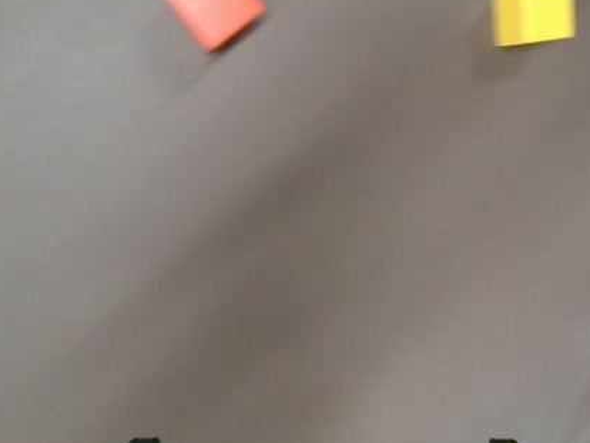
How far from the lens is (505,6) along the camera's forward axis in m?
0.502

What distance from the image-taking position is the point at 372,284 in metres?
0.543

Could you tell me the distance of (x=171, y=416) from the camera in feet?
1.735

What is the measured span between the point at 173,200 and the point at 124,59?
118 millimetres

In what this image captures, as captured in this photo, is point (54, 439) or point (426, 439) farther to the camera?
point (426, 439)

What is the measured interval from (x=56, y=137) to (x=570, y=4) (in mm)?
460

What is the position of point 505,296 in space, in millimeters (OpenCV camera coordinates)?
(230, 83, 579)

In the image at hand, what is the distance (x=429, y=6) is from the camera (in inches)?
19.58

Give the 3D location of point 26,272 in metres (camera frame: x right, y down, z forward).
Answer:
(-0.217, 0.043, 0.477)

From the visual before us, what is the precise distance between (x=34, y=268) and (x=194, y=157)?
158mm

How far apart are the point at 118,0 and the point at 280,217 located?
21.5cm

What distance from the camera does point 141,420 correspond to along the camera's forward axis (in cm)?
52.4

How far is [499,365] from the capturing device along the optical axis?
0.596m

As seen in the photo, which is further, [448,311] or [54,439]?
[448,311]

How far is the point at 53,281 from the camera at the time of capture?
0.483 metres

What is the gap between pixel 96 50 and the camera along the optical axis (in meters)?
0.453

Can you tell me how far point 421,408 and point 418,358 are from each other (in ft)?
0.201

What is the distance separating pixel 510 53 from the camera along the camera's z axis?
52.3cm

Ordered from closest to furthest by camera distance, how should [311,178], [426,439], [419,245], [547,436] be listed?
[311,178] < [419,245] < [426,439] < [547,436]

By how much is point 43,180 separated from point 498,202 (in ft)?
1.372

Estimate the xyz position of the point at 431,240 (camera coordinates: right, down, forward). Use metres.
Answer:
(0.138, 0.019, 0.546)

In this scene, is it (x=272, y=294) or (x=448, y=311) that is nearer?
(x=272, y=294)

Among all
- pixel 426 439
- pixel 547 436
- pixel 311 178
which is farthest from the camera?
pixel 547 436
